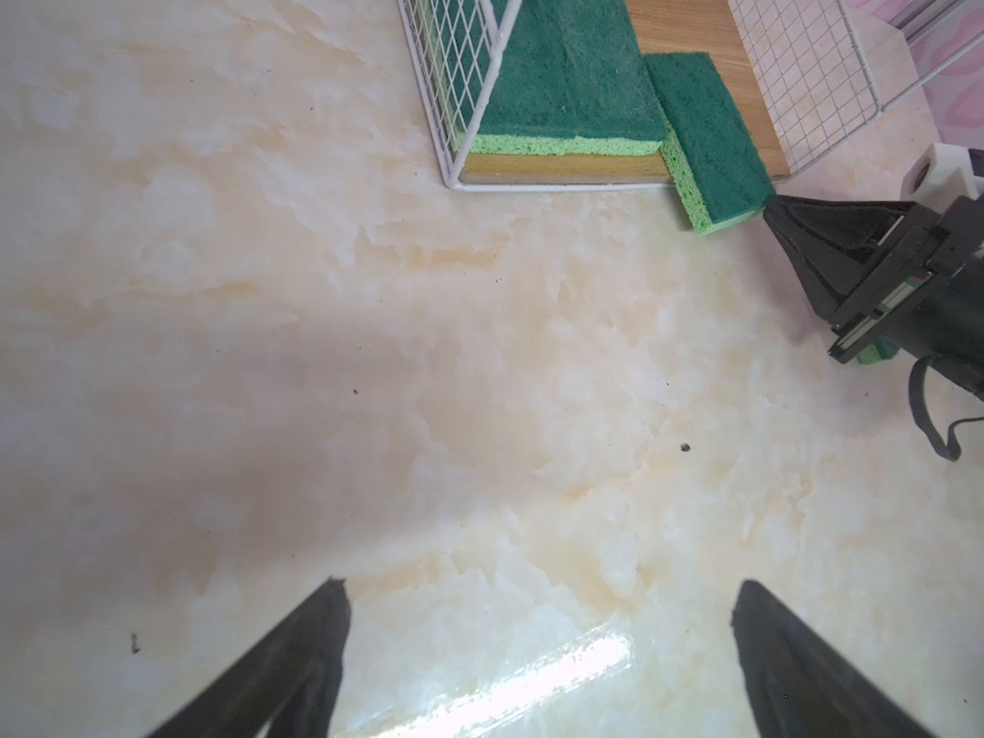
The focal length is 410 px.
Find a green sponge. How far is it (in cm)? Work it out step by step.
Position in the image: (711, 156)
Endpoints: (667, 54), (739, 221)
Apparent size = √((739 − 667)² + (221 − 54)²) = 182 px
Physical size ≈ 11.8 cm
Distance from the camera = focal length × physical size / apparent size = 410 × 11.8 / 182 = 26.6 cm
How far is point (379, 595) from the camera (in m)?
0.174
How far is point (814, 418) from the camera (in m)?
0.309
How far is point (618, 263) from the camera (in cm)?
26.7
